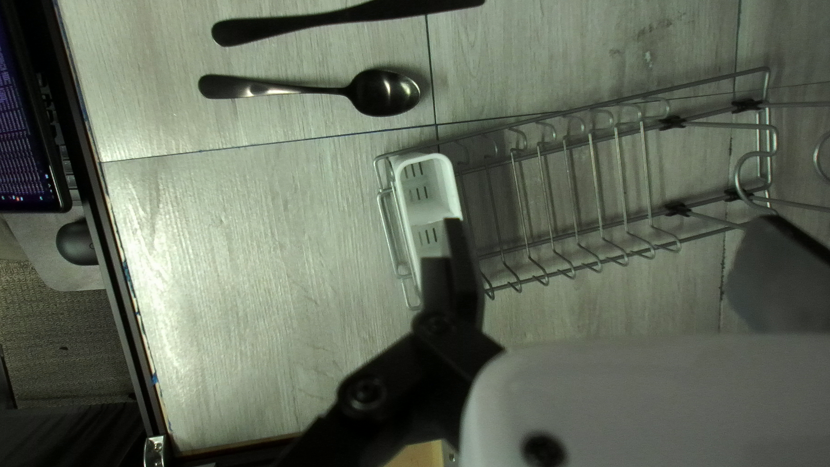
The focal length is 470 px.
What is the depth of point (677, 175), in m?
0.485
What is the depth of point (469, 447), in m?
0.072
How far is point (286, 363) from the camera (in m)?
0.484
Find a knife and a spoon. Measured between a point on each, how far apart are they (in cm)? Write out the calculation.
Knife: at (246, 30), depth ≈ 40.5 cm
Spoon: at (381, 91), depth ≈ 42.5 cm
Difference in the image plane ≈ 12.6 cm
Depth difference = 42.5 - 40.5 = 2.0 cm
Total distance = sqrt(difference in the image plane^2 + depth difference^2) = sqrt(12.6^2 + 2.0^2) = 12.8 cm
